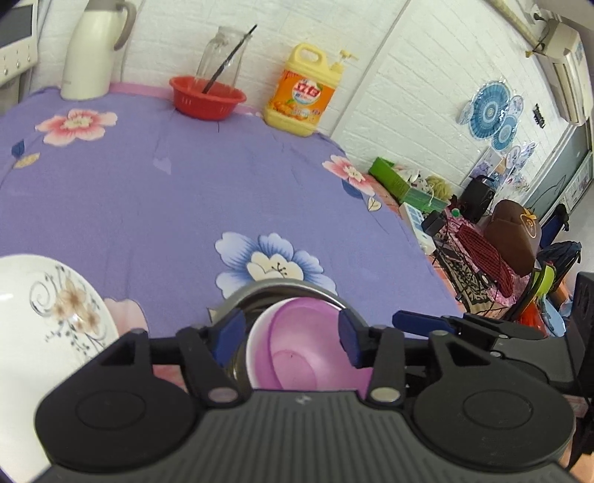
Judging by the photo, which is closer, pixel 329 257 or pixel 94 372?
pixel 94 372

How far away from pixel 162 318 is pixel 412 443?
0.705 feet

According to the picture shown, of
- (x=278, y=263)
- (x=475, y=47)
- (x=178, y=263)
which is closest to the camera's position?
(x=178, y=263)

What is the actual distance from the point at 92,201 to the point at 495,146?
1.60m

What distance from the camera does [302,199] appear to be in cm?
44.4

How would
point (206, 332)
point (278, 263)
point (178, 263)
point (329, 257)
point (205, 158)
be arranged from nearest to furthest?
point (206, 332)
point (178, 263)
point (278, 263)
point (329, 257)
point (205, 158)

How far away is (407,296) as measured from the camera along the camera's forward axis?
1.250 ft

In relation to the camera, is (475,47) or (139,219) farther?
(475,47)

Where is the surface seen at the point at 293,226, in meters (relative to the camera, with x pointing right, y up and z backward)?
(-0.018, 0.028, -0.380)

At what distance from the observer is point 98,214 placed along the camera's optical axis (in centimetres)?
23.7

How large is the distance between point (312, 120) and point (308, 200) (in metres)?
0.33

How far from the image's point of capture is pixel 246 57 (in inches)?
23.06

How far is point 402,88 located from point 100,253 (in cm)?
94.7

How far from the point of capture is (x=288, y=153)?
0.56 meters

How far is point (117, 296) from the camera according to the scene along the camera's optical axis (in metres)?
0.19

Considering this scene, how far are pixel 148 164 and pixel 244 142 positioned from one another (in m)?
0.23

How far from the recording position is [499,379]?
0.06 m

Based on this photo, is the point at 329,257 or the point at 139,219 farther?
the point at 329,257

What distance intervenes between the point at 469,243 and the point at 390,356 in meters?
1.04

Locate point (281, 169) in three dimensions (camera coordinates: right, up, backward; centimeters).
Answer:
(-4.6, 14.2, -49.3)

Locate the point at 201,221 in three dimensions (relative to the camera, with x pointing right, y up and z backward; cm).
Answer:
(-12.2, 3.0, -30.7)

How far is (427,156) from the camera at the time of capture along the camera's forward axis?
1.05 m

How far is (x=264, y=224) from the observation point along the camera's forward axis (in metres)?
0.36
